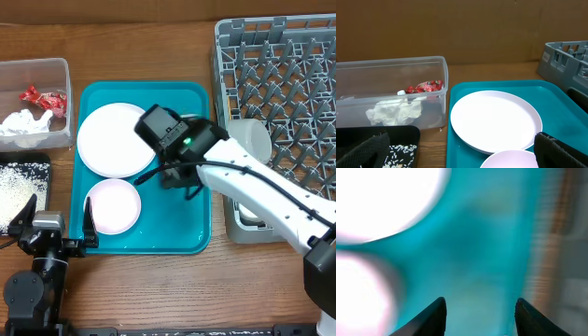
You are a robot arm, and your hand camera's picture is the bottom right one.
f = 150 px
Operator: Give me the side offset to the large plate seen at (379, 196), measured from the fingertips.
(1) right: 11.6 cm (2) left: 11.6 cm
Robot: 2
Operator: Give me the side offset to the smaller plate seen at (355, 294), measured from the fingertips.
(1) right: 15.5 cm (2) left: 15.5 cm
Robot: 2
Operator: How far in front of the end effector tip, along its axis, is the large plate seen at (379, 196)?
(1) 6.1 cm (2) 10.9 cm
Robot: 2
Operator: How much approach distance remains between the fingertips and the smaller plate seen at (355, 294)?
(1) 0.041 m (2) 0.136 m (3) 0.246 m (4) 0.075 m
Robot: 4
